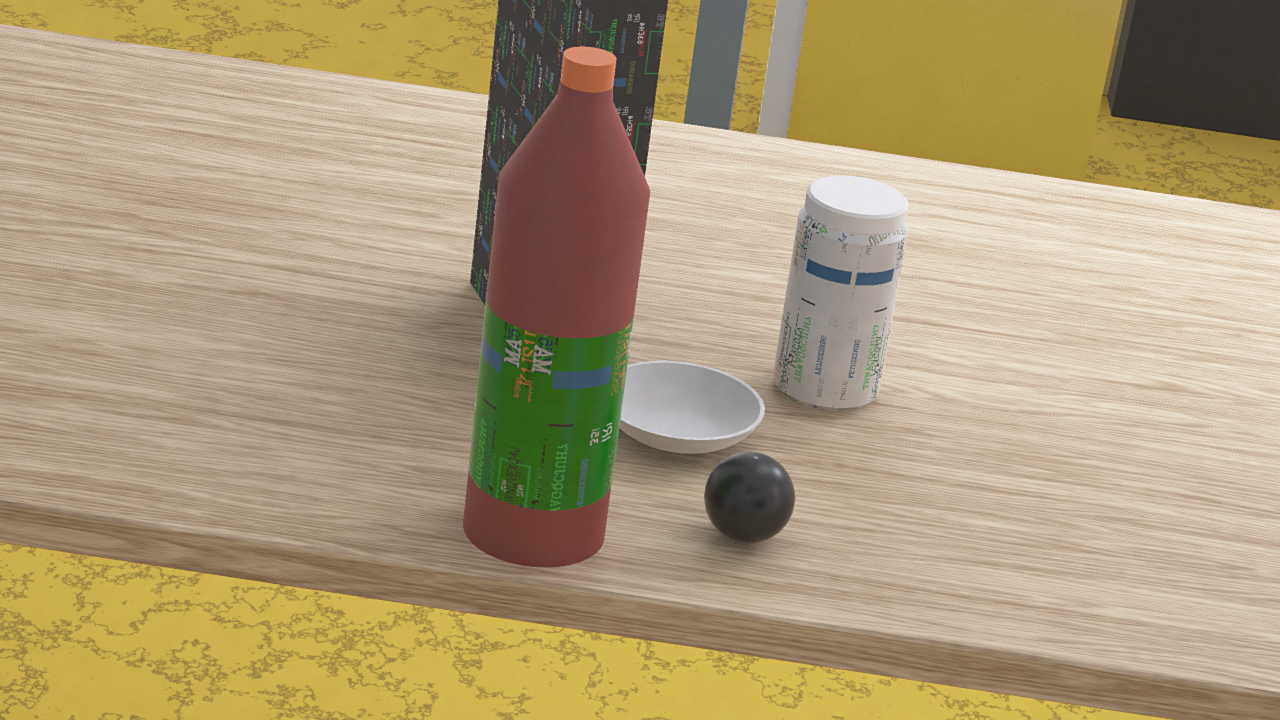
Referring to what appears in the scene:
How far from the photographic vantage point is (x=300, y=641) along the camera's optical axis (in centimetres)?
283.2

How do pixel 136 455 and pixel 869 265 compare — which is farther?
pixel 869 265

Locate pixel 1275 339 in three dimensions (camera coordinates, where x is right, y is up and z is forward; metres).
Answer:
(0.488, 0.016, 1.986)

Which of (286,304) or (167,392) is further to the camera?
(286,304)

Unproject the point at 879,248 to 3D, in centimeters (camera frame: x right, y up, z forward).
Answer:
(16.0, 7.5, 173.0)

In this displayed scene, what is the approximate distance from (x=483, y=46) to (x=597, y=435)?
10.240 ft

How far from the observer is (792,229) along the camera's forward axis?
206.4 cm

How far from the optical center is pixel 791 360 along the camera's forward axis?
1.780 meters

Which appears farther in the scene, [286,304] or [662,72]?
[662,72]

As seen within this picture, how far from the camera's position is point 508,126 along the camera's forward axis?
1.797 m

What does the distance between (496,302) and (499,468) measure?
104mm

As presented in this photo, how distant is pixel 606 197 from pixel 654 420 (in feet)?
1.012

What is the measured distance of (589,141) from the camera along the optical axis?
1.455 meters

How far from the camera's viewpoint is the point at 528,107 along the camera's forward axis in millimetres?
1753

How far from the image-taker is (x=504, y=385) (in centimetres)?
151.3

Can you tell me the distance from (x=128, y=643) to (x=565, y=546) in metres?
1.347

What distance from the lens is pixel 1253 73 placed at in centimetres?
458.8

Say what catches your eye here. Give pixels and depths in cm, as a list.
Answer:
- jar (841, 293): 174.1 cm
- bowl (687, 407): 175.7 cm
